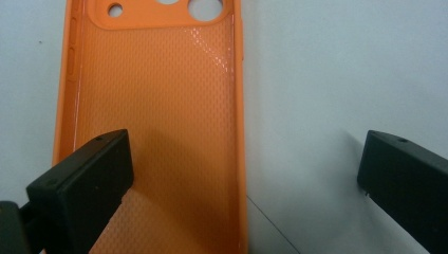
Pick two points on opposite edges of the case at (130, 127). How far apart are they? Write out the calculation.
Actual size ~ 7.6 cm
Endpoints: (56, 127), (242, 127)
Size in pixels = 242 - 56 = 186 px
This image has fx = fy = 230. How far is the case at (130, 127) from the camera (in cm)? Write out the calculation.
Distance from the camera = focal length * actual size / size in pixels = 230 * 7.6 / 186 = 9.4 cm
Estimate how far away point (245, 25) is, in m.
0.109
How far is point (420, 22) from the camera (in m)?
0.106
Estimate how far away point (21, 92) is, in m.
0.106
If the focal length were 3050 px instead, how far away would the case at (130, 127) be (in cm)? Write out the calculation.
Distance from the camera = focal length * actual size / size in pixels = 3050 * 7.6 / 186 = 124.6 cm
